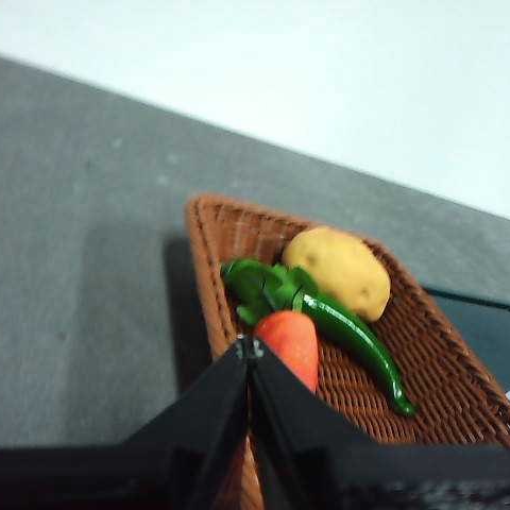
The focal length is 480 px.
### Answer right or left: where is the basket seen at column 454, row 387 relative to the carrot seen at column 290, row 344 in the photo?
Right

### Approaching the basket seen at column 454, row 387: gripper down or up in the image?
Down

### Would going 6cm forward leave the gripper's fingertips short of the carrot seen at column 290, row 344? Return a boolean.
True

